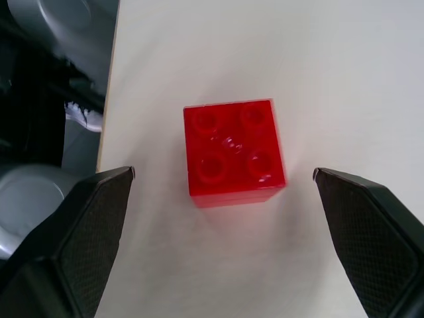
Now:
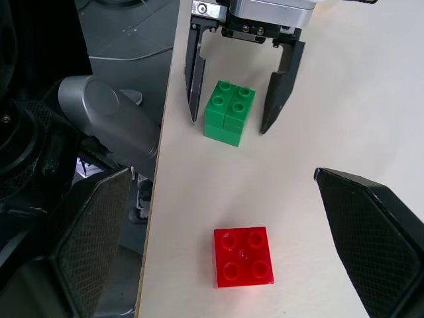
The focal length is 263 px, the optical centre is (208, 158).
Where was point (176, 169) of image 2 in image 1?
[153, 71]
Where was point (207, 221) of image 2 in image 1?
hidden
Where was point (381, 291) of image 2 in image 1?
on the gripper
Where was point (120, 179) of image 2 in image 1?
on the gripper
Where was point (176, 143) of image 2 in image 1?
[152, 37]
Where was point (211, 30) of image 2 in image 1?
out of view
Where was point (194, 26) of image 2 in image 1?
out of view
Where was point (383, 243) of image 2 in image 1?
on the gripper
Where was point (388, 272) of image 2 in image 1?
on the gripper
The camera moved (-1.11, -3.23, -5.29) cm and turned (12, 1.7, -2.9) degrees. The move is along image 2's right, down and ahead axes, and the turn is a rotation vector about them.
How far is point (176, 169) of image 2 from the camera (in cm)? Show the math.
Same point in image 1: (153, 71)
Lens distortion: small
Corrected for the turn = (153, 71) rotated by (-12, -1.7, 2.9) degrees = (150, 126)
Disparity in y = 126 - 169 = -43 px
Pixels from centre = 126 - 158 = -32 px
Depth = (focal length * move down - pixels from centre * move ahead) / disparity = (263 * (-3.23) - (-32) * (-5.29)) / (-43) = (-849.49 - 169.28) / (-43) = -1018.77 / (-43) = 23.7 cm
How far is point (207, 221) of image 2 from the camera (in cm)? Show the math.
Same point in image 1: hidden, so can't triangulate
Estimated depth ~ 20.5 cm
